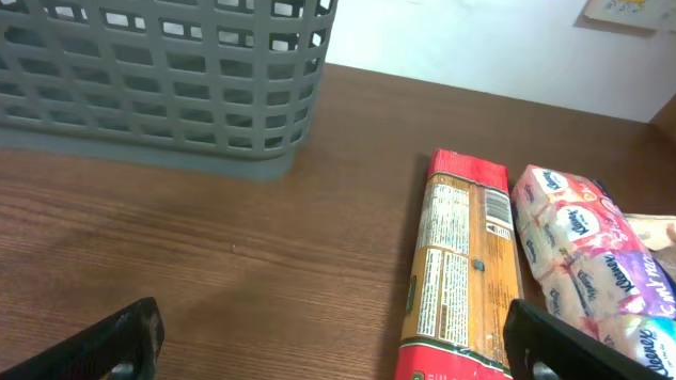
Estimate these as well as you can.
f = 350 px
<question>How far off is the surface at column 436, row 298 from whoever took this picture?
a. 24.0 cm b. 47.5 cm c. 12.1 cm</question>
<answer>a.</answer>
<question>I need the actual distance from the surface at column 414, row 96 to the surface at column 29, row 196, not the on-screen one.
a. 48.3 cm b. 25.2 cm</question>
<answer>a.</answer>
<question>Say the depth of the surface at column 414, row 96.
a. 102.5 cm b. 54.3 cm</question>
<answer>b.</answer>
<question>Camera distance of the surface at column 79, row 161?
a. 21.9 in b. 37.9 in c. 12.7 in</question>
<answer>c.</answer>
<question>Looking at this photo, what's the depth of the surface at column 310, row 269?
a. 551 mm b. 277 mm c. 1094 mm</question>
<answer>b.</answer>
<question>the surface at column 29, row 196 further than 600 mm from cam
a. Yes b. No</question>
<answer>b.</answer>
